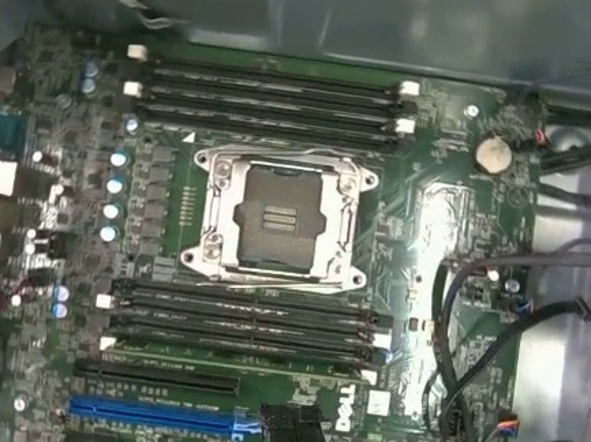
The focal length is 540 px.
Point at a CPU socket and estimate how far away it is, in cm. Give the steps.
Position in the image: (281, 209)
Opposite edges: (205, 212), (356, 226)
Size in the image = √((356 − 205)² + (226 − 212)²) = 152 px
Actual size ≈ 8.4 cm
Distance from the camera = focal length × actual size ÷ size in the image = 540 × 8.4 ÷ 152 = 29.8 cm
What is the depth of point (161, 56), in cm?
30.0
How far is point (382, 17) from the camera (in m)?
0.243
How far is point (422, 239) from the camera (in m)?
0.302
